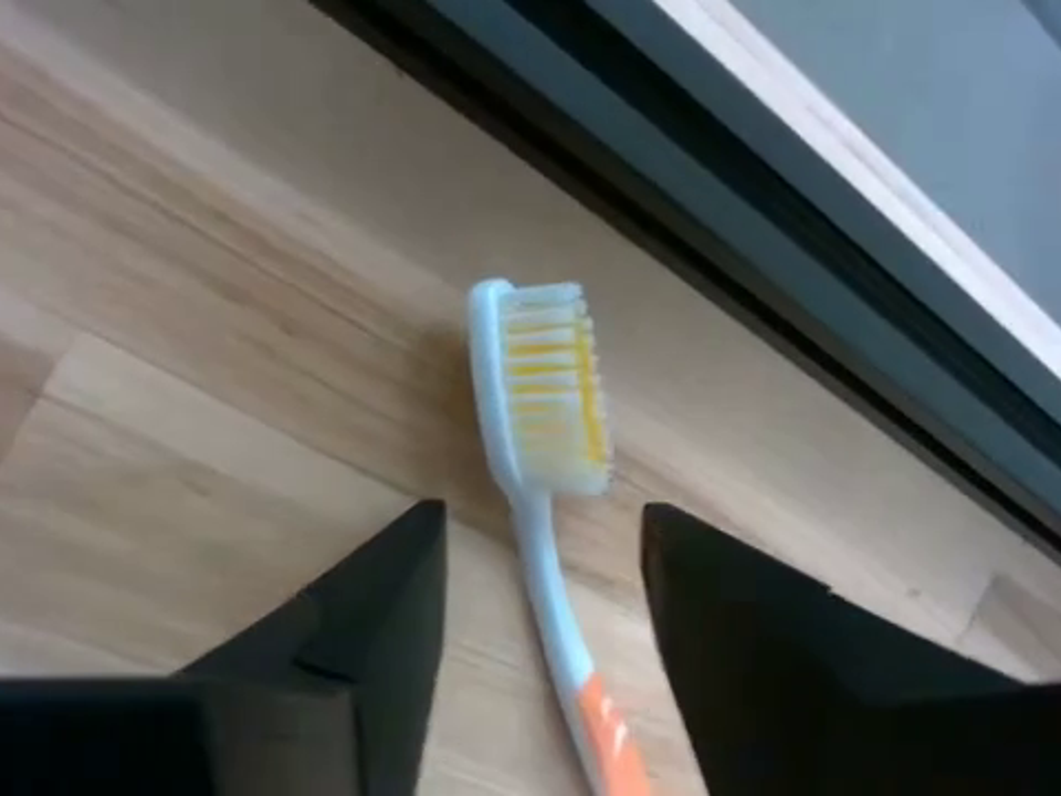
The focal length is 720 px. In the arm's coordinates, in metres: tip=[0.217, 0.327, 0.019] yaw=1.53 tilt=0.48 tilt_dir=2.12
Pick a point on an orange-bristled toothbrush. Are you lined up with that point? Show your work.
Orange-bristled toothbrush: at (544, 491)
Where the gripper would land: (540, 526)
Offset right in the picture: about -0.002 m
Offset up in the picture: about 0.007 m
Picture right, in the arm's axes = (cos(yaw), sin(yaw)) = (cos(1.53), sin(1.53)) = (0.041, 0.999)
Picture up, in the arm's axes = (-sin(yaw), cos(yaw)) = (-0.999, 0.041)
Move = offset right * picture right + offset up * picture up = -0.002 * (0.041, 0.999) + 0.007 * (-0.999, 0.041) = (-0.007, -0.002) m
New position = tip + move = (0.217, 0.327) + (-0.007, -0.002) = (0.210, 0.325) m
Distance to move = sqrt((-0.007)^2 + (-0.002)^2) = 0.007 m
Lined up (within 0.02 m)? 0.007 < 0.02, so yes
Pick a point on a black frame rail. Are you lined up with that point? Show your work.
Black frame rail: at (695, 177)
Where the gripper would land: (540, 526)
Offset right in the picture: about 0.017 m
Offset up in the picture: about 0.052 m
Picture right, in the arm's axes = (cos(yaw), sin(yaw)) = (cos(1.53), sin(1.53)) = (0.041, 0.999)
Picture up, in the arm's axes = (-sin(yaw), cos(yaw)) = (-0.999, 0.041)
Move = offset right * picture right + offset up * picture up = 0.017 * (0.041, 0.999) + 0.052 * (-0.999, 0.041) = (-0.051, 0.019) m
New position = tip + move = (0.217, 0.327) + (-0.051, 0.019) = (0.166, 0.346) m
Distance to move = sqrt((-0.051)^2 + 0.019^2) = 0.054 m
Lined up (within 0.02 m)? 0.054 >= 0.02, so no
